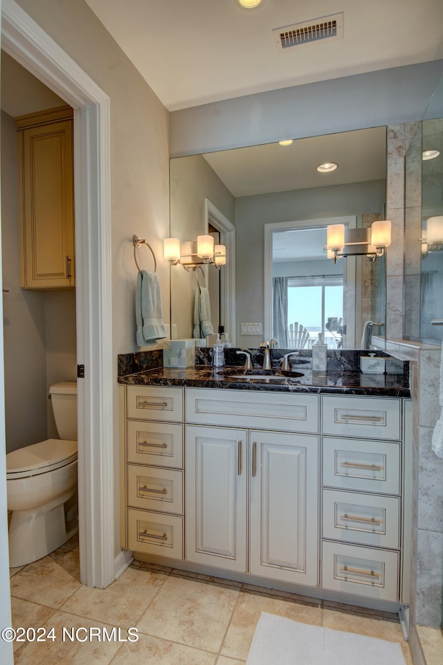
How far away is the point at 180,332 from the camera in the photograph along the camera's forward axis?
2.35m

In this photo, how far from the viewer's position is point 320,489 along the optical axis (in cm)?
148

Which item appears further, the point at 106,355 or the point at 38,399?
the point at 38,399

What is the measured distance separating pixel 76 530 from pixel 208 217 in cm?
203

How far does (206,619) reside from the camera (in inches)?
56.6

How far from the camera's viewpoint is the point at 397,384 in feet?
4.99

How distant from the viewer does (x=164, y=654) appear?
1286mm

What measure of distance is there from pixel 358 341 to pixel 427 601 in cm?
117

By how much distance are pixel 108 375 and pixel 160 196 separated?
1173 mm

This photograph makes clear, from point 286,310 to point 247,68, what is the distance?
1312 millimetres

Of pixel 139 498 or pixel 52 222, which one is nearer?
pixel 139 498

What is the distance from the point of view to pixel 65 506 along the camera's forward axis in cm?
216

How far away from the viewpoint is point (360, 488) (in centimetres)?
143

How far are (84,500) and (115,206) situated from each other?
53.9 inches

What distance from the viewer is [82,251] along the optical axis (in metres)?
1.61

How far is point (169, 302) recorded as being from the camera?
232 cm

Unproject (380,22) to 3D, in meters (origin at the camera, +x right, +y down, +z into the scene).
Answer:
(0.72, -1.40, 1.62)

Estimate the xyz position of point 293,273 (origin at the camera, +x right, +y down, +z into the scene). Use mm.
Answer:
(421, -348, 2119)

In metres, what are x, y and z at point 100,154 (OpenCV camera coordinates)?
(-0.54, -0.79, 1.59)

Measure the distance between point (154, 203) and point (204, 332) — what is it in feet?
2.74

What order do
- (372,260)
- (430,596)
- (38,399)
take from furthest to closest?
(38,399), (372,260), (430,596)

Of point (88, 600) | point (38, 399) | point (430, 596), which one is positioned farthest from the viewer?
point (38, 399)

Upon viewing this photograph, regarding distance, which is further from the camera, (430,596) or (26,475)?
(26,475)
